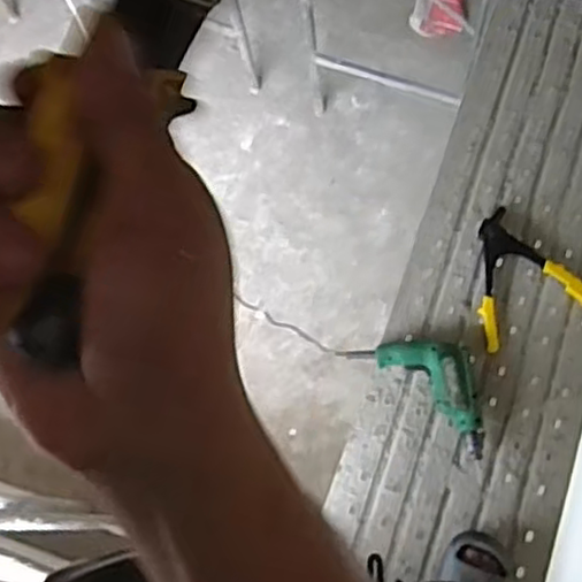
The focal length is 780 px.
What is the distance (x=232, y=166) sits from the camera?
2.481 metres

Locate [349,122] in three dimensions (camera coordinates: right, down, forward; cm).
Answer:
(19.1, -55.8, 255.8)

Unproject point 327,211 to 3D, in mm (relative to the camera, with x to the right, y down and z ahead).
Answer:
(117, -259, 2523)

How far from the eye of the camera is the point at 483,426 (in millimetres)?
1281

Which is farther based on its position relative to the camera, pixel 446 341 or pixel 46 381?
pixel 446 341

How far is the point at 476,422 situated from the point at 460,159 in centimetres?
46.2

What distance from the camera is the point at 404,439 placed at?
129.7 cm

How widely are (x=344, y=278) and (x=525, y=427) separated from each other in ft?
4.161

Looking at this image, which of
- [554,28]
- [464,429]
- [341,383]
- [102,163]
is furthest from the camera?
[341,383]

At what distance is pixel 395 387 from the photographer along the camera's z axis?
4.293ft

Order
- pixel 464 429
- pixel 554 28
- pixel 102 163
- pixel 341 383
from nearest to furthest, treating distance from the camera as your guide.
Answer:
1. pixel 102 163
2. pixel 464 429
3. pixel 554 28
4. pixel 341 383

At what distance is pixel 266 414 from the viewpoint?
7.925 ft

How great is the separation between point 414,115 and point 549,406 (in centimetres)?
146.7

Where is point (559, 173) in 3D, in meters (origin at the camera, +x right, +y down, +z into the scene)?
(0.480, -0.210, 1.356)

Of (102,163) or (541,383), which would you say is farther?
(541,383)

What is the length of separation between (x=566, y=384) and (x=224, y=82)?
173.2 centimetres

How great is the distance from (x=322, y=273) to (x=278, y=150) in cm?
41.5

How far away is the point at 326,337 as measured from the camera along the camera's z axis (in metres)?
2.453

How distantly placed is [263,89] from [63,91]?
2525 millimetres

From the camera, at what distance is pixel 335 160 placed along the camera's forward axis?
252.3 cm

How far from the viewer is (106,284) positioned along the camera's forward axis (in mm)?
231

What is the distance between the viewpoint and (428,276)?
1343mm
